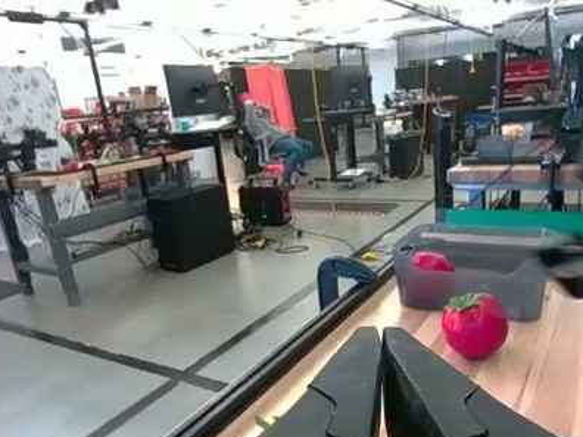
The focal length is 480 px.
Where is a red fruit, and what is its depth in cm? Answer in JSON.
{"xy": [473, 317], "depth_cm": 47.8}
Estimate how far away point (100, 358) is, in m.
2.499
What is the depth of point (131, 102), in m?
4.268
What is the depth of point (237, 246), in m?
4.347
